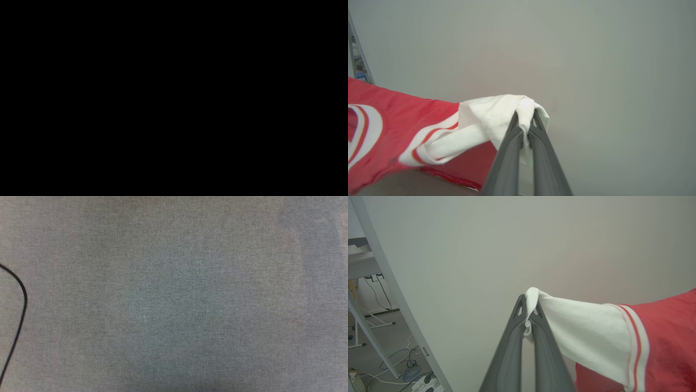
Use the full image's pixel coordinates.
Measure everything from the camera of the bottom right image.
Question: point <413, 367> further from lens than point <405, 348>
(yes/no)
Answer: No.

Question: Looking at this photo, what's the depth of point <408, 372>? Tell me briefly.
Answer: Its depth is about 0.814 meters.

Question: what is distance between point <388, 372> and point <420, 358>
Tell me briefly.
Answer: My estimate is 0.203 meters.

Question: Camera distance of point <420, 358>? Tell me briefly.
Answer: Close to 0.923 meters.

